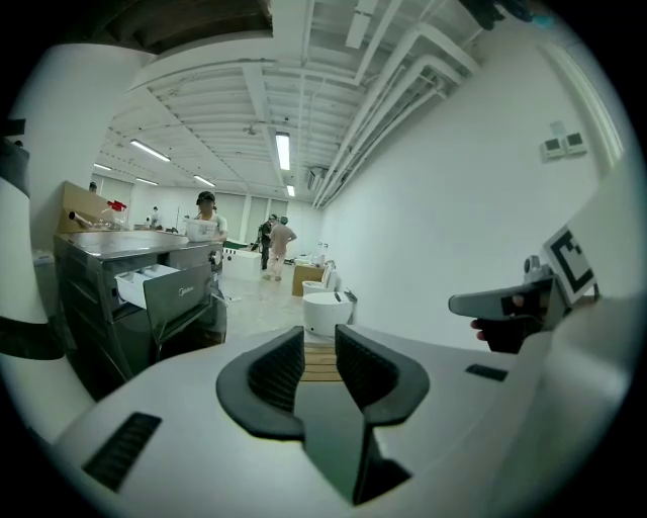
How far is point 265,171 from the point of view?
12.183 ft

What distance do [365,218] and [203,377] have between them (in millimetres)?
2226

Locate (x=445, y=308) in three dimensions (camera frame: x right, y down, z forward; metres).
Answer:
(0.724, 0.313, 0.720)

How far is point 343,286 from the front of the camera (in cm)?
253.1

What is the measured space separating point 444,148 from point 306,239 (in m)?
4.455

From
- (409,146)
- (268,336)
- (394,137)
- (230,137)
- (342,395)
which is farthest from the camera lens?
(230,137)

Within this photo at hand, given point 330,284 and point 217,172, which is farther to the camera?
point 217,172

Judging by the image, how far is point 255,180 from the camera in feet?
14.591

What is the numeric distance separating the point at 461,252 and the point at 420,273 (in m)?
0.348

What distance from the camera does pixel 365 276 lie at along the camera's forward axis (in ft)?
5.966

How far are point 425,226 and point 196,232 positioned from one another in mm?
1375

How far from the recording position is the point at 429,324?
0.808 meters

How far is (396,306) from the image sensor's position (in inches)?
45.87

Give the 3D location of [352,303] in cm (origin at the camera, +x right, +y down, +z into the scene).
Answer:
(40.4, 62.9, 190.6)

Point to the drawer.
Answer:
(150, 285)

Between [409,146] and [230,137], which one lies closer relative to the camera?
[409,146]

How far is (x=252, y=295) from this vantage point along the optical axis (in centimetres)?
258.8

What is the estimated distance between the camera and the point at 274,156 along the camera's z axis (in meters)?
2.589
